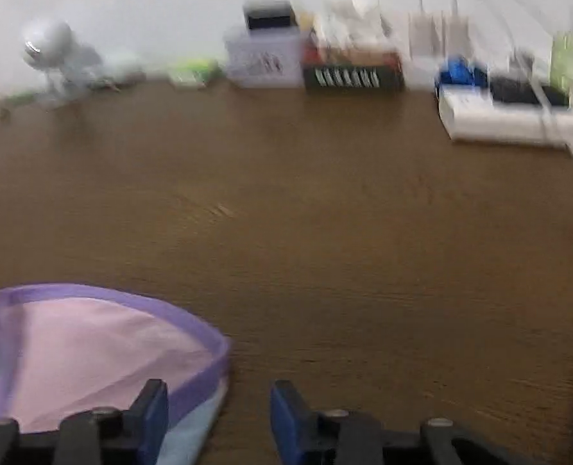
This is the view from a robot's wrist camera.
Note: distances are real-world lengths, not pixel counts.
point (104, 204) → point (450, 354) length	275 mm
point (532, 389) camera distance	191 mm
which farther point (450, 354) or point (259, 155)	Point (259, 155)
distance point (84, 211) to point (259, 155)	151 mm
